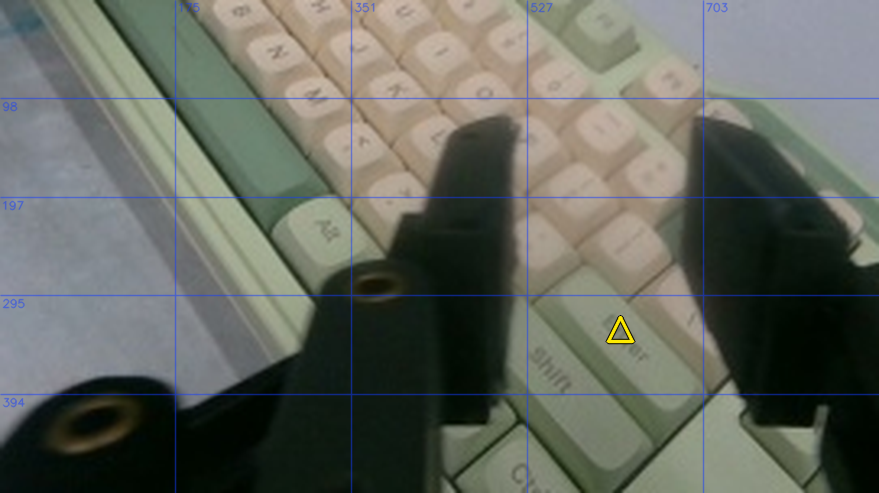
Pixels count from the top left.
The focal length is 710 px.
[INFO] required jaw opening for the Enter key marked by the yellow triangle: 0.6 in.
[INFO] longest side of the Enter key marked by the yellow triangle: 1.5 in.
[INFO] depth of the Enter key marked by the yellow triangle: 6.3 in.
